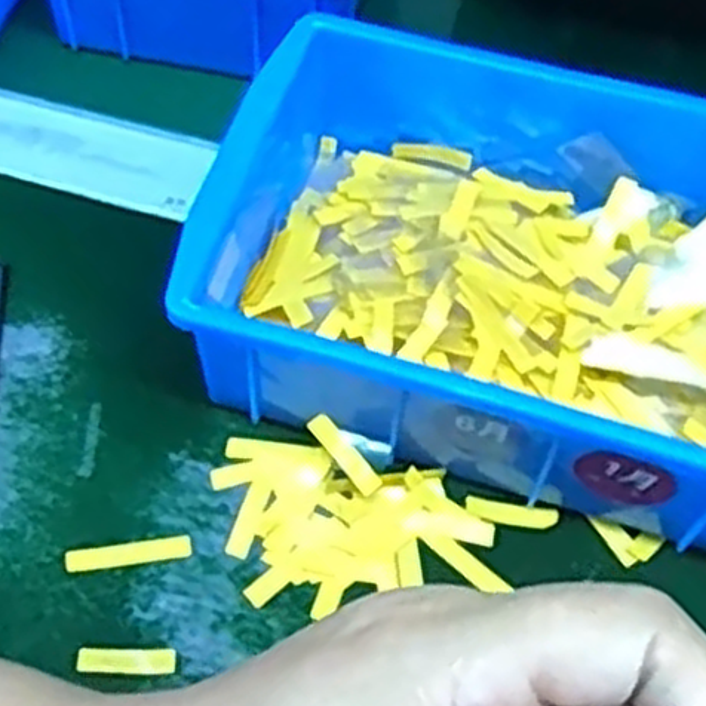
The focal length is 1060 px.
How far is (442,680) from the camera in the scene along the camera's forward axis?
0.547 ft

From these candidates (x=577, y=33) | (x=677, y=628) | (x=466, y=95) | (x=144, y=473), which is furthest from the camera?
(x=577, y=33)

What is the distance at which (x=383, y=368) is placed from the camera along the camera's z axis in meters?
0.30

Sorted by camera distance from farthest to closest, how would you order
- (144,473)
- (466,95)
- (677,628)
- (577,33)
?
(577,33) > (466,95) > (144,473) > (677,628)

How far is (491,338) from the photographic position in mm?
352

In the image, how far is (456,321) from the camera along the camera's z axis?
354mm

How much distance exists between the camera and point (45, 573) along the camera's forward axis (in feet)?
1.07

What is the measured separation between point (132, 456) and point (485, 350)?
122mm

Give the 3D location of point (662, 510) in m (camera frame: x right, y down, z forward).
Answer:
(0.098, 0.051, 0.343)

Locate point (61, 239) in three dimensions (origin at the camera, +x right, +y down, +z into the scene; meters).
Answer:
(-0.111, -0.043, 0.400)

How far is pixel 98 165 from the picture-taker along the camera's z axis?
1.388 feet

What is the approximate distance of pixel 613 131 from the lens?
0.37 metres

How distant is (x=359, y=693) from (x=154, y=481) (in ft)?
0.63

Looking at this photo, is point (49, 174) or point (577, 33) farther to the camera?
point (577, 33)

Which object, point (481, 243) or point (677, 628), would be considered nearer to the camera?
point (677, 628)

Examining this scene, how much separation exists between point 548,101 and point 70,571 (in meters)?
0.22

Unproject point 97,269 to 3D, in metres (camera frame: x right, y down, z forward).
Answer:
(-0.096, -0.031, 0.393)

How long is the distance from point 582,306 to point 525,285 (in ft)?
0.06

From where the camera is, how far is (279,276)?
0.37 m

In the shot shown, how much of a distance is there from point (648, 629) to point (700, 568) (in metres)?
0.18

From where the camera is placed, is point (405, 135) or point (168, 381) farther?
point (405, 135)

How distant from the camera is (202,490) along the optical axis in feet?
1.13
